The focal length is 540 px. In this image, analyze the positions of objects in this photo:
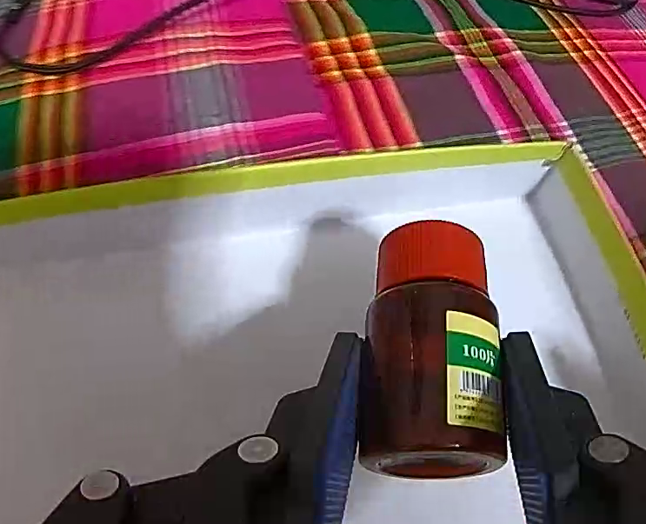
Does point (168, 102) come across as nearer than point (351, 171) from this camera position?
No

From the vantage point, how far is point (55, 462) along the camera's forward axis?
13.8cm

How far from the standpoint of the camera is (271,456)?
0.082m

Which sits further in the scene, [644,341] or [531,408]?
[644,341]

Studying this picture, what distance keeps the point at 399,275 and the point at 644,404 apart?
105 millimetres

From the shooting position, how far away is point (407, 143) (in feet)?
0.680

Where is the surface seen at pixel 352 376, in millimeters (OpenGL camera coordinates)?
(6, -24, -110)

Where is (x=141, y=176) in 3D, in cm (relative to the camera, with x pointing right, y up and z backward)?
(-6.8, 2.9, -18.7)

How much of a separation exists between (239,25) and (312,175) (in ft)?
0.379

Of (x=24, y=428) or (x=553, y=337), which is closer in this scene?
(x=24, y=428)

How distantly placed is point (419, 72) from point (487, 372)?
16.5cm

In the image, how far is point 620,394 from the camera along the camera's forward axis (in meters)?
0.160

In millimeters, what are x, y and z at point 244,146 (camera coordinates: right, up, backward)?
(-31, 43, -199)

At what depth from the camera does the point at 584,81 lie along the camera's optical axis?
24.0 centimetres

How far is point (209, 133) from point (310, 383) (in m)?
0.103

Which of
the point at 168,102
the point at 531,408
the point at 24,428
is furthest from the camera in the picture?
the point at 168,102

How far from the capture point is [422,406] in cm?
9.8

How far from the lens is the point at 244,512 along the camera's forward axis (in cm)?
7.1

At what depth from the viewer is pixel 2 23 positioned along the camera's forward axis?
0.220 meters

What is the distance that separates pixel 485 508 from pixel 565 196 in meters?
0.110

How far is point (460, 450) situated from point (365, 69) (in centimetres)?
17.8

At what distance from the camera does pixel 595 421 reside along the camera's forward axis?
0.268 feet

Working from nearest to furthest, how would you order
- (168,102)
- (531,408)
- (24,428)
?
1. (531,408)
2. (24,428)
3. (168,102)
